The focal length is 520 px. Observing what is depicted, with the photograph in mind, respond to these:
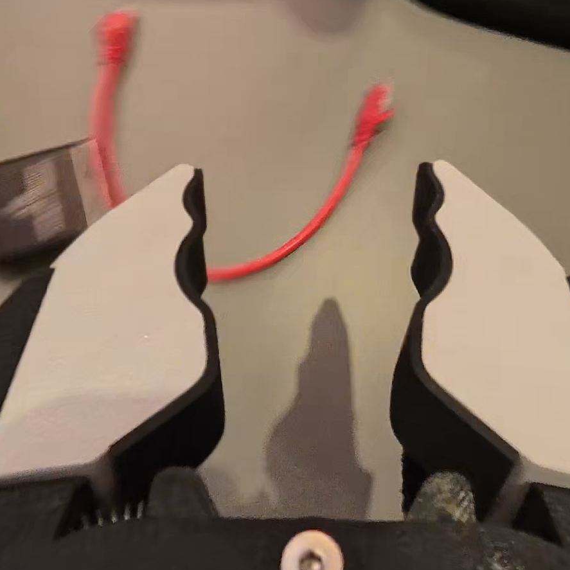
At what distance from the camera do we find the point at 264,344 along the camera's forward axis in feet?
0.827

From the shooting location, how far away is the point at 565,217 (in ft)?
0.851

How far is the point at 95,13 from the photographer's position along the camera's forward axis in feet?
0.922

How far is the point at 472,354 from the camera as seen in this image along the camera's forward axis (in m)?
0.077

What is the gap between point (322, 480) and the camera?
0.796ft

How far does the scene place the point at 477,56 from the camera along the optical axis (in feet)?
0.901

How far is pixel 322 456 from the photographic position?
0.244 m
